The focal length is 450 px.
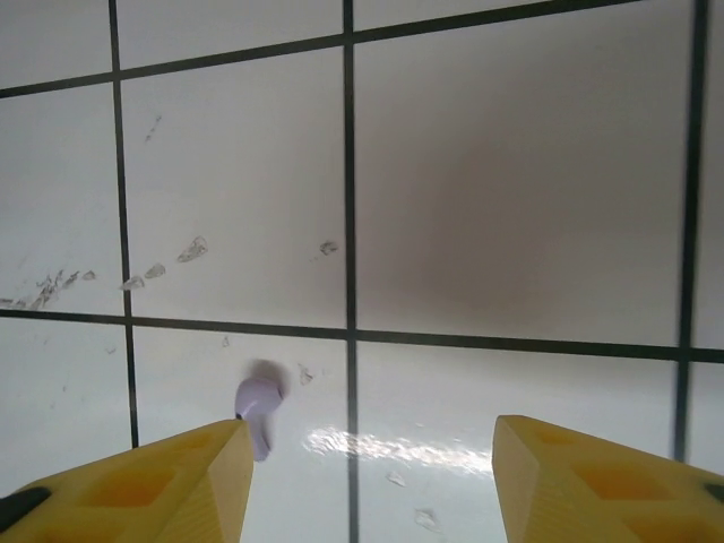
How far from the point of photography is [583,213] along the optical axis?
13.0 centimetres

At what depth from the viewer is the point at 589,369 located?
133 millimetres

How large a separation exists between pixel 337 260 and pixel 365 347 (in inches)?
1.25

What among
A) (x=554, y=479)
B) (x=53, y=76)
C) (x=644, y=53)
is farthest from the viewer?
(x=53, y=76)

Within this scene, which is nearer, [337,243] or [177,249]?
[337,243]

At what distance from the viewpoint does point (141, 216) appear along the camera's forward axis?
18.0cm

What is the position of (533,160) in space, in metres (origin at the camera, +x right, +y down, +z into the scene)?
(0.051, -0.035, 0.133)

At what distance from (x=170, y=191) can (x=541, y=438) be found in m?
0.157

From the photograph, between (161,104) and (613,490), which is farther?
(161,104)

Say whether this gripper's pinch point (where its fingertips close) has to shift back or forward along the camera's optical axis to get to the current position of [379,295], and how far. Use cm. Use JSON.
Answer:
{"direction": "forward", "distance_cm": 5.9}

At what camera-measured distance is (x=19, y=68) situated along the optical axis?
0.195 m

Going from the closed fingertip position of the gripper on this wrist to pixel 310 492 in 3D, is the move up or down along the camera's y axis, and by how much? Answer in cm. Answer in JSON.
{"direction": "down", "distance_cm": 4.7}

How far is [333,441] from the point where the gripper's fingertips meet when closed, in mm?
74

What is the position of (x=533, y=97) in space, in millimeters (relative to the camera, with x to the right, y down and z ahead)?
(51, -53, 132)

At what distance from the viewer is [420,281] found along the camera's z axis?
0.147 metres

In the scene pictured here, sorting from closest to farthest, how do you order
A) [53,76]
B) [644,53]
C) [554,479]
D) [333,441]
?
1. [554,479]
2. [644,53]
3. [333,441]
4. [53,76]

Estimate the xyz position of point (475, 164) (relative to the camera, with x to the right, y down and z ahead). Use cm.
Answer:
(3.5, -3.5, 13.9)

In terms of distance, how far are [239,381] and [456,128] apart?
12.1 cm

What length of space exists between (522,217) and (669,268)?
1.67 inches

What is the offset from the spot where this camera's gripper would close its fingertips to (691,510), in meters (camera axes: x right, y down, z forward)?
(0.041, -0.004, -0.036)

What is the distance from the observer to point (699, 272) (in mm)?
122

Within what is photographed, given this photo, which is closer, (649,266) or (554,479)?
(554,479)

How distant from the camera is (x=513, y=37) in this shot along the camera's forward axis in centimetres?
13.2

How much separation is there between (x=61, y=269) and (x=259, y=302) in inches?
3.96

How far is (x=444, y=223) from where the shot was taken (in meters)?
0.143

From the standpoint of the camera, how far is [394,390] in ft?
0.502
